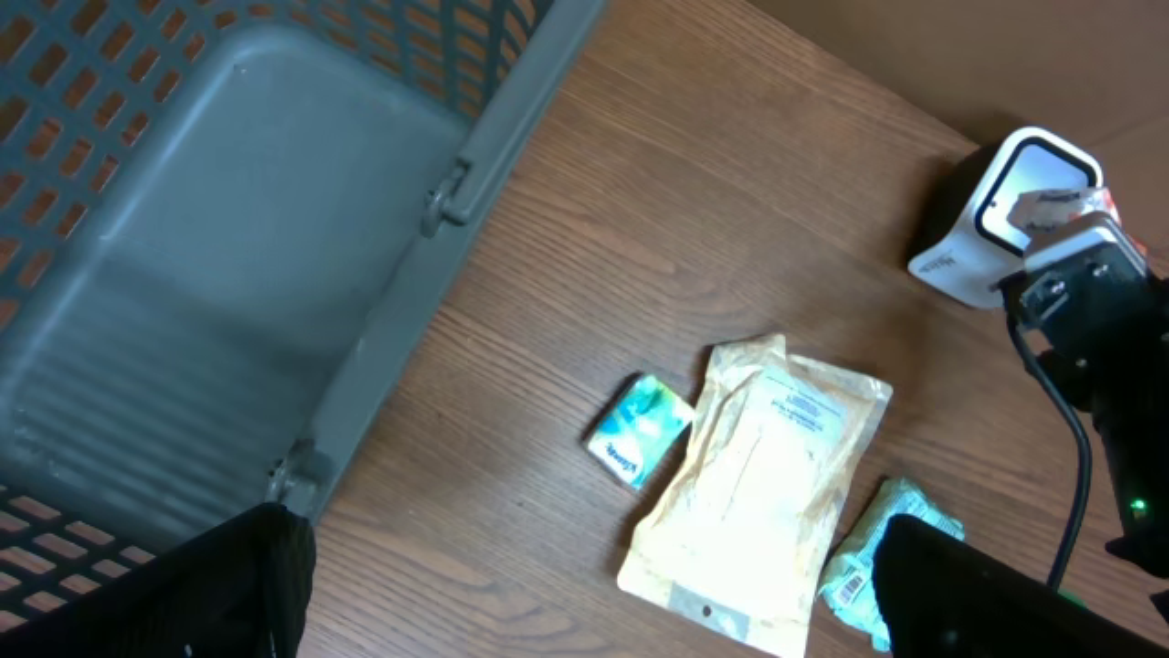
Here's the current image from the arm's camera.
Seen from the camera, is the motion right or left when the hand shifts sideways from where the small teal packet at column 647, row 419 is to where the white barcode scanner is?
right

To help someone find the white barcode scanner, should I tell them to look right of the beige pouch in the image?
yes

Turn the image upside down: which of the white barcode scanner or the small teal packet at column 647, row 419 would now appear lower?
the white barcode scanner

